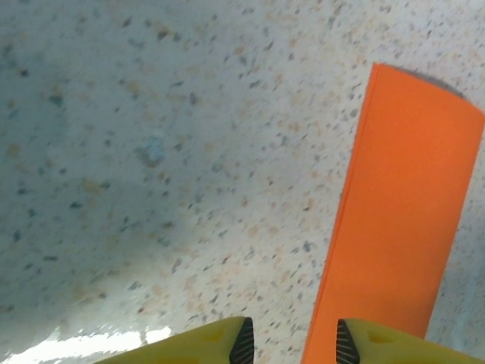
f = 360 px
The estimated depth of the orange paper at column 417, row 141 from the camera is 18.0 centimeters.
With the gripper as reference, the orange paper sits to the right.
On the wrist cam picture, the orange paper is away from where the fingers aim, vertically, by 1.8 centimeters up.
